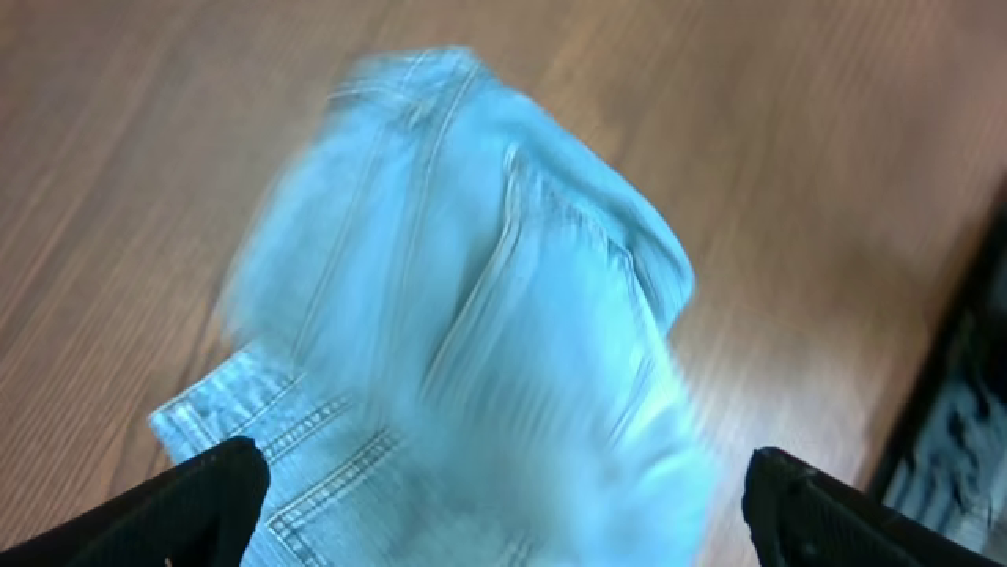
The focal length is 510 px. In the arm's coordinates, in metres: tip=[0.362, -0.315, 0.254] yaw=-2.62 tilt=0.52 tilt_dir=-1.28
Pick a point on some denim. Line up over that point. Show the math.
Denim: pixel (449, 386)
Where the gripper would land: (454, 351)
Gap right in the picture ≈ -0.004 m
Gap up in the picture ≈ -0.024 m
Picture right, in the arm's axes = (cos(yaw), sin(yaw)) = (cos(-2.62), sin(-2.62)) = (-0.867, -0.498)
Picture up, in the arm's axes = (-sin(yaw), cos(yaw)) = (0.498, -0.867)
Move = gap right × picture right + gap up × picture up = -0.004 × (-0.867, -0.498) + (-0.024) × (0.498, -0.867) = (-0.008, 0.023) m
New position = tip + move = (0.362, -0.315) + (-0.008, 0.023) = (0.354, -0.292) m
Distance to move = √((-0.008)² + 0.023²) = 0.024 m
Already lined up (within 0.02 m)? 0.024 ≥ 0.02, so no
